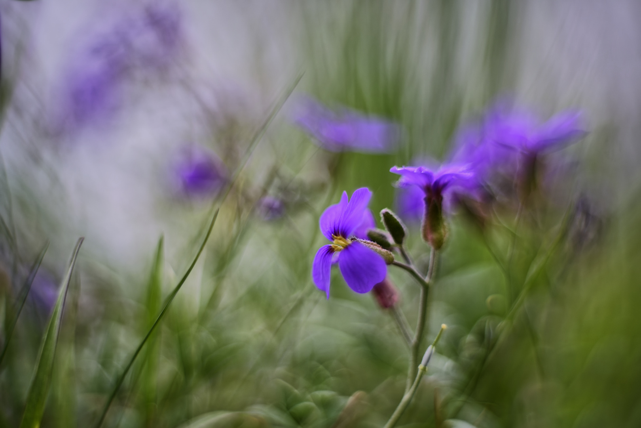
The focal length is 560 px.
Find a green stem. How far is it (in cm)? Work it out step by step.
Location: (420, 319)
Endpoints: (406, 390), (433, 248)
Span in pixels = sqrt((433 - 406)^2 + (390 - 248)^2) = 145 px
Real span ≈ 2.4 cm
Distance from the camera = focal length * real span / span in pixels = 560 * 2.4 / 145 = 9.3 cm
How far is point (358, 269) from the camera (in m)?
0.088
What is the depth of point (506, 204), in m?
0.138
